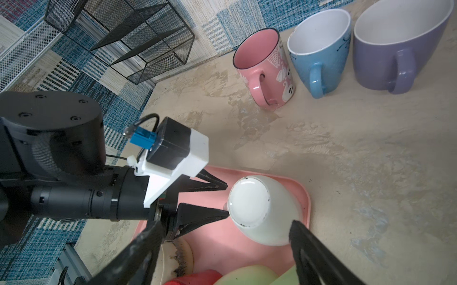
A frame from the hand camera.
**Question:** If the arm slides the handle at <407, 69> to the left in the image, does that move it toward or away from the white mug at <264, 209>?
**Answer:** toward

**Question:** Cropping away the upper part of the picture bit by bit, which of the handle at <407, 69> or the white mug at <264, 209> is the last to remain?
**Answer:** the white mug

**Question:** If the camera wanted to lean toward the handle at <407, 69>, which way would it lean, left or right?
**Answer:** right

